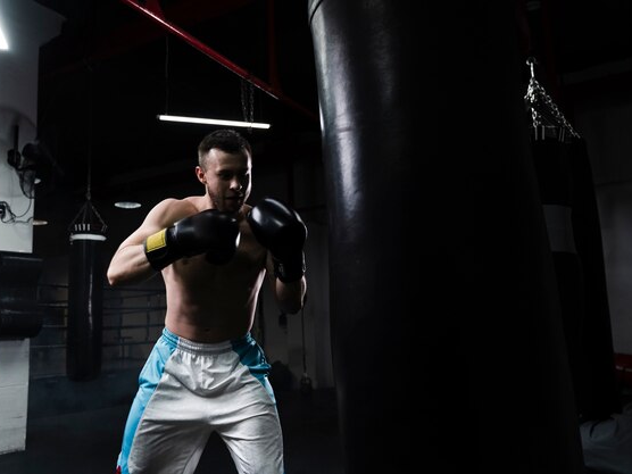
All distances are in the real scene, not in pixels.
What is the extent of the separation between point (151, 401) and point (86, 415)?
4.81m

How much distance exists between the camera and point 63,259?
39.0 feet

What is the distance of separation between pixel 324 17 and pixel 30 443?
4671mm

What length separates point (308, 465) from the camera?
3518 mm

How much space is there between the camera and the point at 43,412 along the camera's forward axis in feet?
19.4

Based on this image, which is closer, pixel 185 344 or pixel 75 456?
pixel 185 344

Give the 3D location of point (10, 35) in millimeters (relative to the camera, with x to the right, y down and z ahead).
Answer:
(-2499, -1648, 4443)

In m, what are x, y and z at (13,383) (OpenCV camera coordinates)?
(-2.30, 1.11, 4.11)

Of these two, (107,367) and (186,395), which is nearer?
(186,395)

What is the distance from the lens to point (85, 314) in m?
5.63

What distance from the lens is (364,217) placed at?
791 millimetres

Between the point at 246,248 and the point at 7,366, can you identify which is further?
the point at 7,366

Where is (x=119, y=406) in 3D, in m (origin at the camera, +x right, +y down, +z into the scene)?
(-2.35, 2.03, 6.54)

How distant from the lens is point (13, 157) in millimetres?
4278

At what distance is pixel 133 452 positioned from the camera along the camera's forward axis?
163cm

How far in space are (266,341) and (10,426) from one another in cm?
419

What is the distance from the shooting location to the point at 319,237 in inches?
306

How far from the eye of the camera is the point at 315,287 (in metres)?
7.57

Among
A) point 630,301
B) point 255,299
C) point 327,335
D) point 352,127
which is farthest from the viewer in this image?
point 327,335

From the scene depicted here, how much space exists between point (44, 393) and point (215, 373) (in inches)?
208

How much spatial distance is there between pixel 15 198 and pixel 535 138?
386cm

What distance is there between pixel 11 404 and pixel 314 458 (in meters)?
2.32

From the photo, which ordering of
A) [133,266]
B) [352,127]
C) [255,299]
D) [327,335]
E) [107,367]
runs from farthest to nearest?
[107,367] → [327,335] → [255,299] → [133,266] → [352,127]
